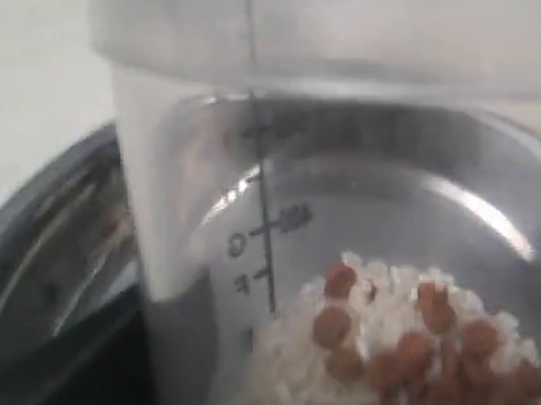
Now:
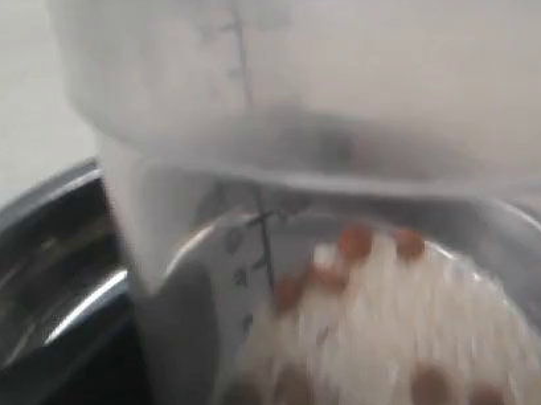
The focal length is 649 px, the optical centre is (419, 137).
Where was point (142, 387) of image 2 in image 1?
on the gripper
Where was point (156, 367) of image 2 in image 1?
on the gripper
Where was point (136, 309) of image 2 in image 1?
on the gripper
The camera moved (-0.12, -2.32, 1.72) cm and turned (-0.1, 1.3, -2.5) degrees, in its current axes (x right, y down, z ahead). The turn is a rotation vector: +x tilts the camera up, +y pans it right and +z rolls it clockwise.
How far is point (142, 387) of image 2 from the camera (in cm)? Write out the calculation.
In image 1: it moves with the camera, so can't triangulate
Estimated depth ~ 9.1 cm
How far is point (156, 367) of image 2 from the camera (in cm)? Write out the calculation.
In image 1: it moves with the camera, so can't triangulate
Estimated depth ~ 9.4 cm
